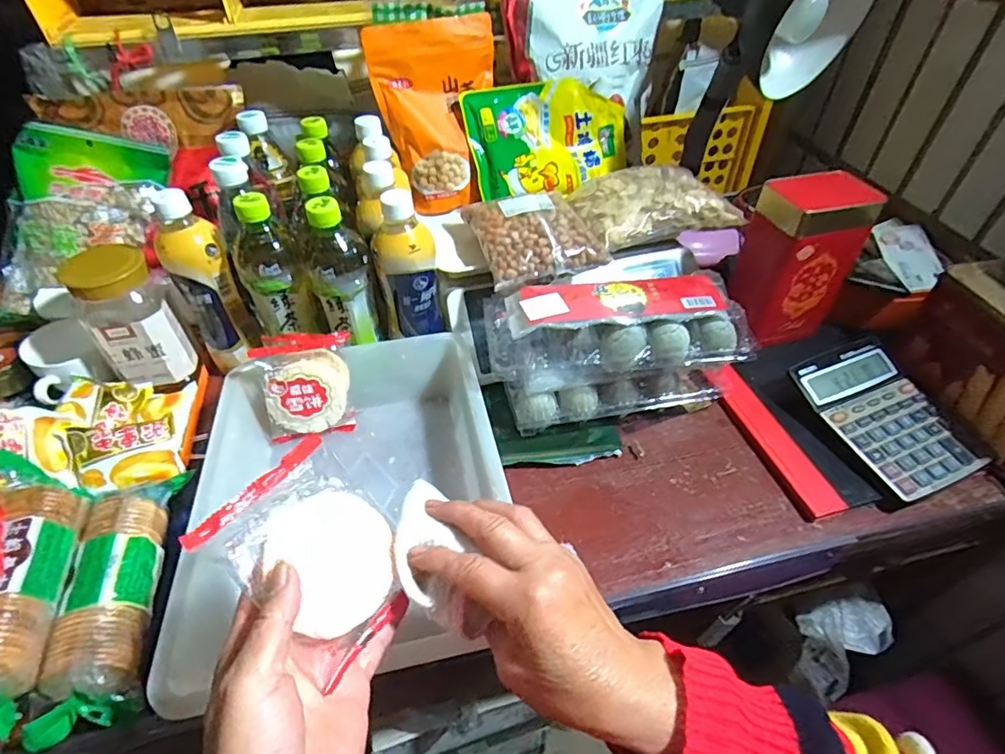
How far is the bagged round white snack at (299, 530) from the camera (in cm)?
28.8
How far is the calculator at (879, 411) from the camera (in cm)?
55.2
